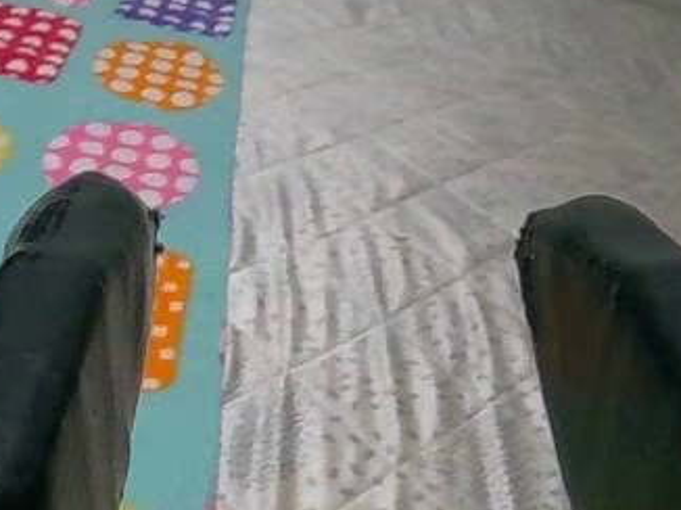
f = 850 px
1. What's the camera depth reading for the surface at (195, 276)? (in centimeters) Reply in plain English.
The surface at (195, 276) is at a depth of 61.9 centimetres.
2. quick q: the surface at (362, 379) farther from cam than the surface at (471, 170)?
nope
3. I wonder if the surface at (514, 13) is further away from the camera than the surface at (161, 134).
yep
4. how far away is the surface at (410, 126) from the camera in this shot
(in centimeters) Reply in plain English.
The estimated depth of the surface at (410, 126) from the camera is 87.1 centimetres.
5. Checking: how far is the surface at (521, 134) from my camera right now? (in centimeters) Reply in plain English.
From where the picture was taken, the surface at (521, 134) is about 91.6 centimetres away.
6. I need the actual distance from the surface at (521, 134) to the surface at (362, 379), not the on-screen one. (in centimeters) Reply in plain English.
Measured in 3D, the distance from the surface at (521, 134) to the surface at (362, 379) is 43.2 centimetres.
